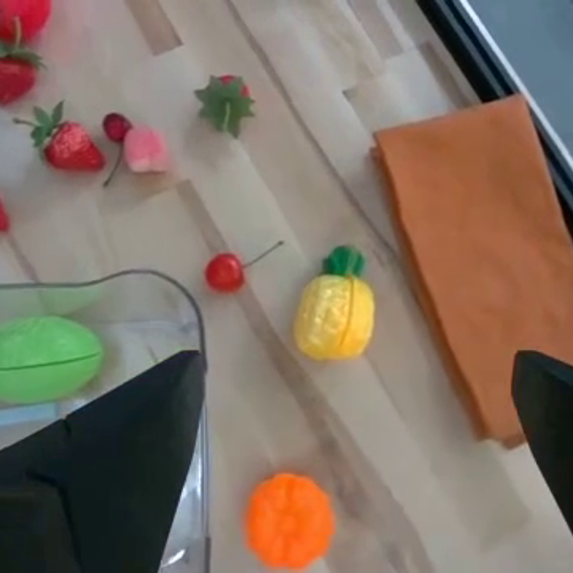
Q1. gripper aperture needed for the small yellow pineapple in cm? Return JSON.
A1. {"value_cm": 5}

Q2. Could you estimate how far the folded orange cloth is from the camera in cm? Return JSON.
A2. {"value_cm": 37}

Q3. Camera distance of the orange fruit in cm? Return JSON.
A3. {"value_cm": 29}

Q4. Give me the depth of the cherry. Give it in cm. Return JSON.
A4. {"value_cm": 33}

